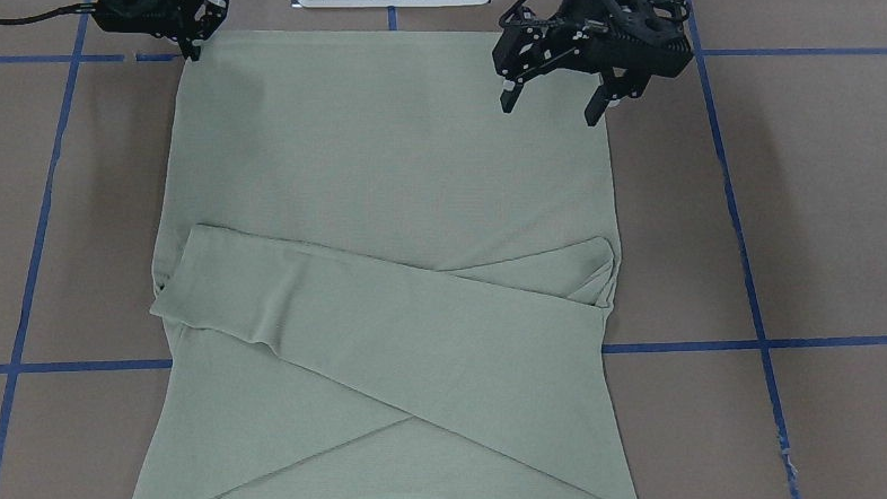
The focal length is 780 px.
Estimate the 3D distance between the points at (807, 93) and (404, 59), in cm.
52.3
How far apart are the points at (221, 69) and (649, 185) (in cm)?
54.8
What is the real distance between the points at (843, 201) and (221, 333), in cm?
73.8
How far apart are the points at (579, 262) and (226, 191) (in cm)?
41.5
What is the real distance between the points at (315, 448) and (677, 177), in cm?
52.8
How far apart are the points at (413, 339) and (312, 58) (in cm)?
39.8
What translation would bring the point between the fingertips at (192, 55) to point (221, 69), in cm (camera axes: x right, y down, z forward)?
3.8, 1.8, -0.3
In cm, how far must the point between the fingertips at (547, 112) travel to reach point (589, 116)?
4.4
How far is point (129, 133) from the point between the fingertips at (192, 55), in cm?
12.9
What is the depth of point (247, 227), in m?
0.888
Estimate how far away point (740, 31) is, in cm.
105.1
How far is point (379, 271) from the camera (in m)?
0.864
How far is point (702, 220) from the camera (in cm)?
92.1
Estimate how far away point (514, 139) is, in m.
0.954
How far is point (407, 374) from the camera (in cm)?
81.9
